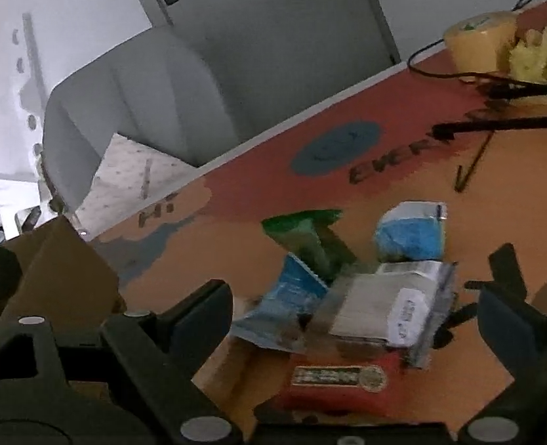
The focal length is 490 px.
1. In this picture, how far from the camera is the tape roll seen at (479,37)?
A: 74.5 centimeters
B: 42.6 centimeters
B
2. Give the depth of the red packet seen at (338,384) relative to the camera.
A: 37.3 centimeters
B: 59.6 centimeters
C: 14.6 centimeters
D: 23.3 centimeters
D
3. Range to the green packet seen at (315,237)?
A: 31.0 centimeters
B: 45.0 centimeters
A
